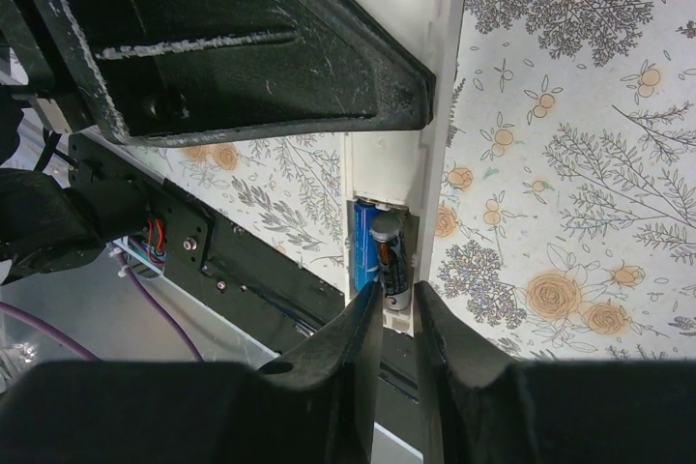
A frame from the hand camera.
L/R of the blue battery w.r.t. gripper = Left
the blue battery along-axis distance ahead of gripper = 0.6 centimetres
